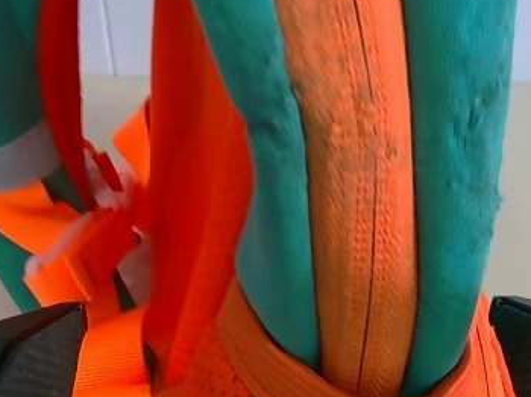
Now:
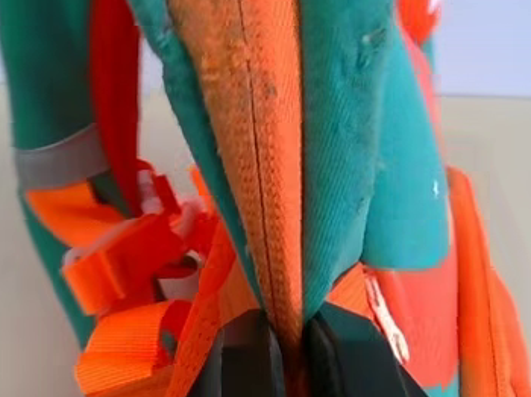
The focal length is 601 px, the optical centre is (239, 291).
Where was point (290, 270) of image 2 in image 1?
moved
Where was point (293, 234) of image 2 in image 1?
moved
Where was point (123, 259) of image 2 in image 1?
moved
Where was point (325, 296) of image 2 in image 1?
moved
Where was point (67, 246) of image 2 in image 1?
moved
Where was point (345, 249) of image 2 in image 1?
moved
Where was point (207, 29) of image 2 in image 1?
moved
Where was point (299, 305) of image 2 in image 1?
moved
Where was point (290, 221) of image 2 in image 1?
moved
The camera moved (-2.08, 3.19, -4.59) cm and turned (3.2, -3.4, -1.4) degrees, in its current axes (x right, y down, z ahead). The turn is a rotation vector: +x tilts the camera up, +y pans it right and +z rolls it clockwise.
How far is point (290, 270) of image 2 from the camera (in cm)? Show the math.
Match in image 1: it moved, so can't triangulate
Depth: about 8.1 cm
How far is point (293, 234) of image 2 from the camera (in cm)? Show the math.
Match in image 1: it moved, so can't triangulate
Depth: about 7.9 cm
